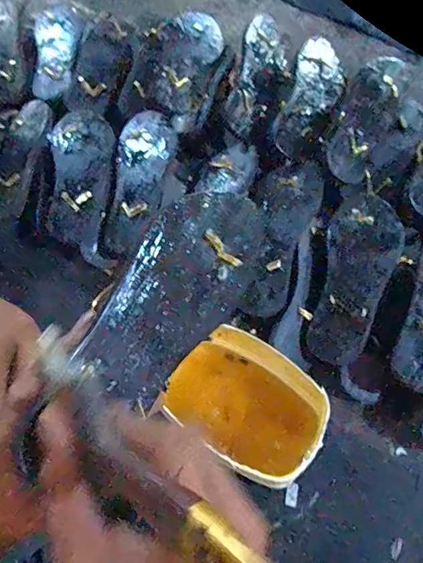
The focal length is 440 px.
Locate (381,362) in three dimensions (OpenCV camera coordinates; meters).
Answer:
(0.213, 0.102, 0.546)

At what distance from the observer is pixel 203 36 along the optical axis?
724 millimetres

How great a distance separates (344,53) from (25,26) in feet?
1.977

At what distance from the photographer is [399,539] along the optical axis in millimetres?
479

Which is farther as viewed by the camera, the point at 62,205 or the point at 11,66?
the point at 11,66

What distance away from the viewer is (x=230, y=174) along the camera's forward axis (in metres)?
0.646

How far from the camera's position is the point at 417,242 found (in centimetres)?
56.7

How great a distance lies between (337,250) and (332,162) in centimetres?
13.2

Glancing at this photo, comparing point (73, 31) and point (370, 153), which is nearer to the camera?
point (370, 153)

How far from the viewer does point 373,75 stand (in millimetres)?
642

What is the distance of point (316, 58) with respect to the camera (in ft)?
2.248

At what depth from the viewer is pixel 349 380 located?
1.793ft

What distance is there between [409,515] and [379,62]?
0.611 meters

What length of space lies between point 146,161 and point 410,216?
1.260ft

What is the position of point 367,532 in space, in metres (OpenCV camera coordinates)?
(0.173, 0.280, 0.485)

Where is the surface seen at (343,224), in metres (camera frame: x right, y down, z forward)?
(0.181, -0.078, 0.596)

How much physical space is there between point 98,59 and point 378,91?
0.472 m

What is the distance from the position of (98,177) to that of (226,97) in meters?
0.232

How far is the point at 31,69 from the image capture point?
2.522 ft

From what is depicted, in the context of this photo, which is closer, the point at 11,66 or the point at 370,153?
the point at 370,153

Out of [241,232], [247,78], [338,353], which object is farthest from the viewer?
[247,78]

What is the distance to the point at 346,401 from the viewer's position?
0.543 metres

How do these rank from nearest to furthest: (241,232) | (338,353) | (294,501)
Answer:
1. (294,501)
2. (338,353)
3. (241,232)
